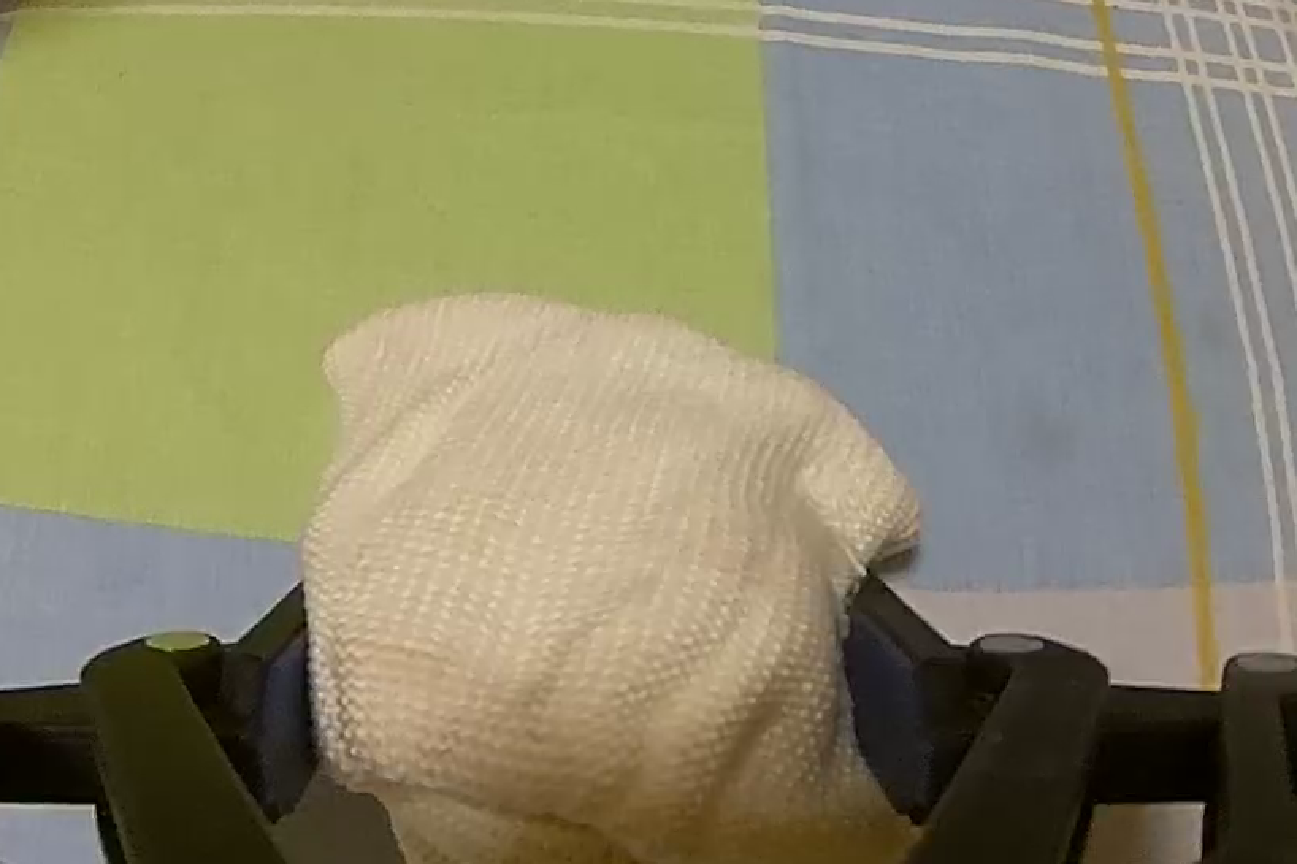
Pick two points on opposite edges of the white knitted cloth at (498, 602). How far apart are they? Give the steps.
Actual size ≈ 6.0 cm
Edge pixels: (306, 590), (847, 624)
Apparent size = √((847 - 306)² + (624 - 590)²) = 542 px
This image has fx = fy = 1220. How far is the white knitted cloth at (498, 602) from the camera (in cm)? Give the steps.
Depth = focal length · actual size / apparent size = 1220 · 6.0 / 542 = 13.5 cm
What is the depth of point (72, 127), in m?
0.187
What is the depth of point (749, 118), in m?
0.195
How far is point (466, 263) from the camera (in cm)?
18.3
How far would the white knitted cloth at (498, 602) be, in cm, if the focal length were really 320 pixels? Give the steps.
Depth = focal length · actual size / apparent size = 320 · 6.0 / 542 = 3.5 cm
